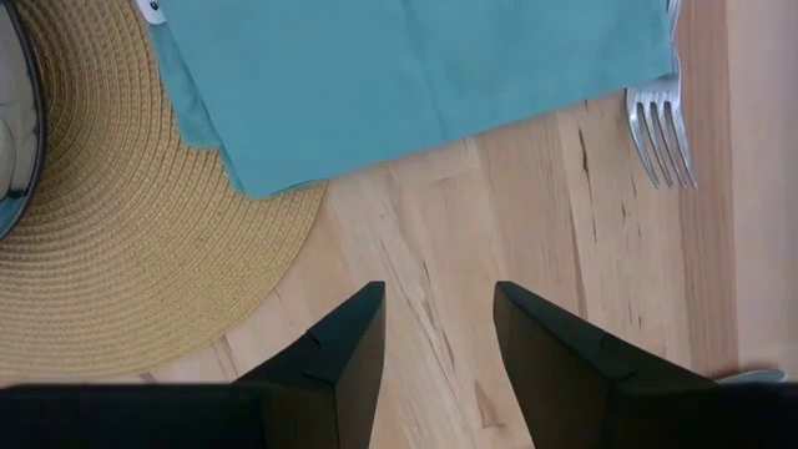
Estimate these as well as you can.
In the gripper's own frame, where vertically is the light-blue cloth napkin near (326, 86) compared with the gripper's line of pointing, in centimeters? From the hand camera's perspective, the light-blue cloth napkin is offset from the gripper centerline by 5.0 centimeters up.
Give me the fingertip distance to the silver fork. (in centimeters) The separation between the fingertips and the silver fork measures 17.5 centimeters.
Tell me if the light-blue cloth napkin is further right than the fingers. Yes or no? no
